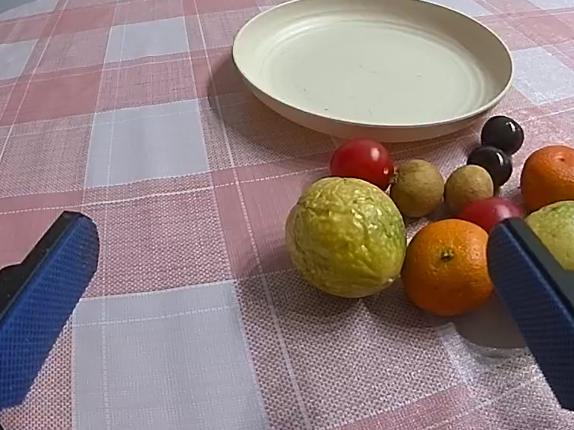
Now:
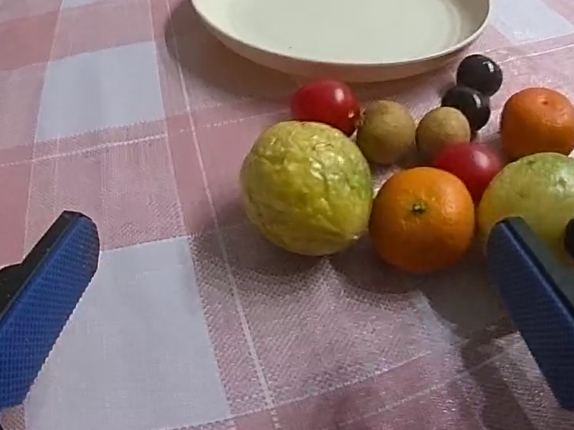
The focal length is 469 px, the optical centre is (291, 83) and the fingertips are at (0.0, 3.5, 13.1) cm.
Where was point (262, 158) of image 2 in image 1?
[309, 210]
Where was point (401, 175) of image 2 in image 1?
[431, 227]
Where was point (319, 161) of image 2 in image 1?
[360, 213]
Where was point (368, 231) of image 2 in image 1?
[401, 277]
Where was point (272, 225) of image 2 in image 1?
[316, 270]
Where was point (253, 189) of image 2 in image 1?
[299, 237]
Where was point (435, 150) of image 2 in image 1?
[461, 205]
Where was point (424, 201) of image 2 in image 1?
[452, 249]
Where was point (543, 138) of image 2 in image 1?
[560, 192]
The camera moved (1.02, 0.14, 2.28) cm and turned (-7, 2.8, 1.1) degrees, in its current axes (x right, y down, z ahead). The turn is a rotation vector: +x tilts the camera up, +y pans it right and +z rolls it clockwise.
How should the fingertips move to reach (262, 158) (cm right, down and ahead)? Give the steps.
In image 1: (309, 210)
Lens distortion: small
Without the rotation = (309, 210) rotated by (7, -2.8, -1.1) degrees = (288, 150)
Shift in x = 288 - 262 = 26 px
Pixels from centre = 288 - 291 = -3 px
Depth = (focal length · move right - pixels from centre · move ahead) / shift = (469 · 1.02 - (-3) · 2.28) / 26 = (478.38 - (-6.84)) / 26 = 485.22 / 26 = 18.7 cm
Right of the camera = (x - centre x) · depth / focal length = (262 - 291) · 18.7 / 469 = -1.2 cm
Down from the camera = (y - centre y) · depth / focal length = (158 - 83) · 18.7 / 469 = 3.0 cm
Offset = (right, down, depth) - fingertips = (-1.2, 3.0, 18.7) - (0.0, 3.5, 13.1) = (-1.2, -0.5, 5.6) cm
If I closed now, would that point be between the fingertips? no
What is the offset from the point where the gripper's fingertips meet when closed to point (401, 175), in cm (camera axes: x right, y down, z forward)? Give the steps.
In image 1: (431, 227)
Lens distortion: too large to triangulate
Estimated depth ≈ 19.5 cm
Right of the camera ≈ 4.7 cm
Down from the camera ≈ 4.0 cm
Offset = (right, down, depth) - fingertips = (4.7, 4.0, 19.5) - (0.0, 3.5, 13.1) = (4.7, 0.5, 6.4) cm
If I closed now, would that point be between the fingertips? no
